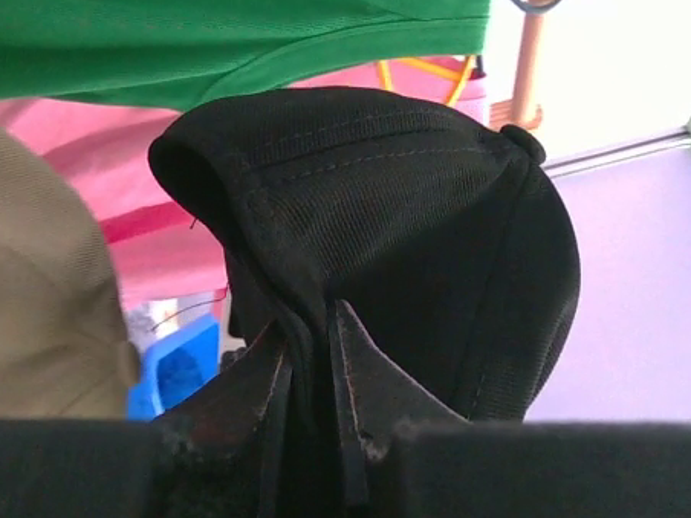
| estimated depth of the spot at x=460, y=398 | 17 cm |
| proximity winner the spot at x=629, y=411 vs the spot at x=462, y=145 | the spot at x=462, y=145 |
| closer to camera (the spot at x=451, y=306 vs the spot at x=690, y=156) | the spot at x=451, y=306 |
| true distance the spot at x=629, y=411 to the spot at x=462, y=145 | 87 cm |
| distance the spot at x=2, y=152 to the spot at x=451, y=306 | 15 cm |
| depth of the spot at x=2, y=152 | 18 cm |
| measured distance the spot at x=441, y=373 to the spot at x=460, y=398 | 1 cm |
